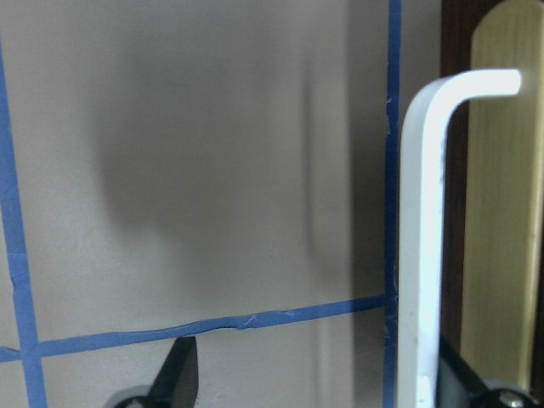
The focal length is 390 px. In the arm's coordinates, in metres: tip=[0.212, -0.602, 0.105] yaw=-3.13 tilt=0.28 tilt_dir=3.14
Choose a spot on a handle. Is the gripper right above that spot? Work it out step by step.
Handle: at (421, 256)
Going straight down, the gripper lands at: (248, 273)
Offset right in the picture ≈ 0.028 m
Offset up in the picture ≈ 0.043 m
Picture right, in the arm's axes = (cos(yaw), sin(yaw)) = (cos(-3.13), sin(-3.13)) = (-1.000, -0.012)
Picture up, in the arm's axes = (-sin(yaw), cos(yaw)) = (0.012, -1.000)
Move = offset right * picture right + offset up * picture up = 0.028 * (-1.000, -0.012) + 0.043 * (0.012, -1.000) = (-0.027, -0.043) m
Target = tip + move = (0.212, -0.602) + (-0.027, -0.043) = (0.185, -0.645) m
Length of the move = sqrt((-0.027)^2 + (-0.043)^2) = 0.051 m
Lined up (within 0.02 m)? 0.051 >= 0.02, so no
